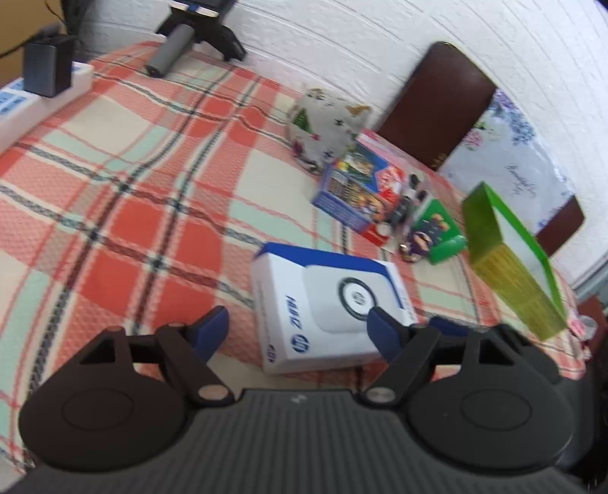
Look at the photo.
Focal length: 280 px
Compute the depth of pixel (x=479, y=323) in camera coordinates.
[a] 133 millimeters
[b] 283 millimeters
b
Compute the depth of the green open box near (x=509, y=258) in camera coordinates.
[a] 888 millimeters
[b] 313 millimeters
[c] 186 millimeters
[d] 527 millimeters
b
Compute the depth of pixel (x=455, y=343) in camera coordinates.
[a] 126 millimeters
[b] 51 millimeters
[c] 80 millimeters
c
